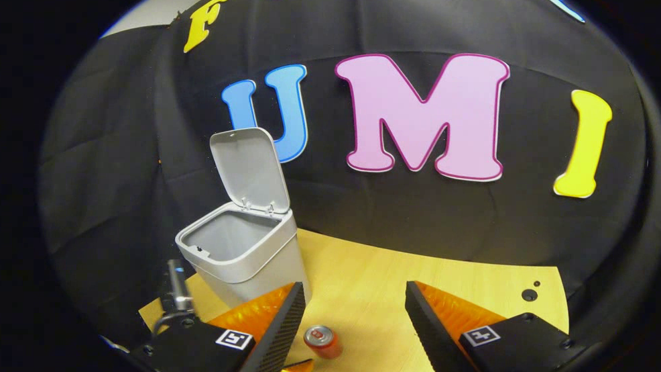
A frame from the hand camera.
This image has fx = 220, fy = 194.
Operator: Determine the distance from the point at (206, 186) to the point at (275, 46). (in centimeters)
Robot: Approximately 62.3cm.
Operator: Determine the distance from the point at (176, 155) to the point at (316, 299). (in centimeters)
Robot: Approximately 80.1cm.
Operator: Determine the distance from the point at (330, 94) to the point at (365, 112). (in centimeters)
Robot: Approximately 11.3cm.
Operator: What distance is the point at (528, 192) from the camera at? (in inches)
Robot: Approximately 14.5in.
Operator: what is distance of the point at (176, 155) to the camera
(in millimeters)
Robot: Approximately 709mm.
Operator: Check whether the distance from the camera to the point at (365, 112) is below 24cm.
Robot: Nope.
